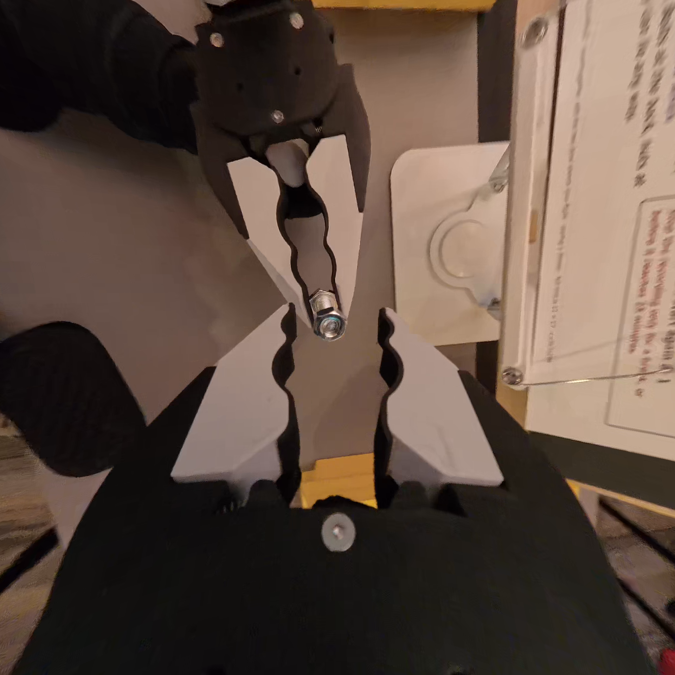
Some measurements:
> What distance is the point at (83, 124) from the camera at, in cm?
The camera is 29.8 cm from the point at (83, 124).
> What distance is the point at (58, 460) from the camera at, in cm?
The camera is 33.8 cm from the point at (58, 460).
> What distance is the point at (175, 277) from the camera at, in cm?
The camera is 33.1 cm from the point at (175, 277).
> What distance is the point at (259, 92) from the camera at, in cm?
The camera is 14.6 cm from the point at (259, 92).
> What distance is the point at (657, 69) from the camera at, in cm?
The camera is 13.6 cm from the point at (657, 69).
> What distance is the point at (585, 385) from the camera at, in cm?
The camera is 17.5 cm from the point at (585, 385).
